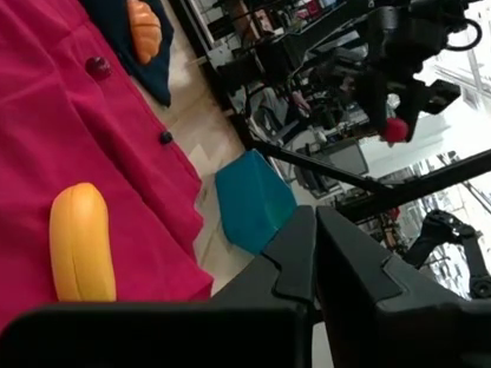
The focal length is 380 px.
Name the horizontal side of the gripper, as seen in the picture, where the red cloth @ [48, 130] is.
left
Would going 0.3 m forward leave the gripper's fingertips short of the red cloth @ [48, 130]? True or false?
false
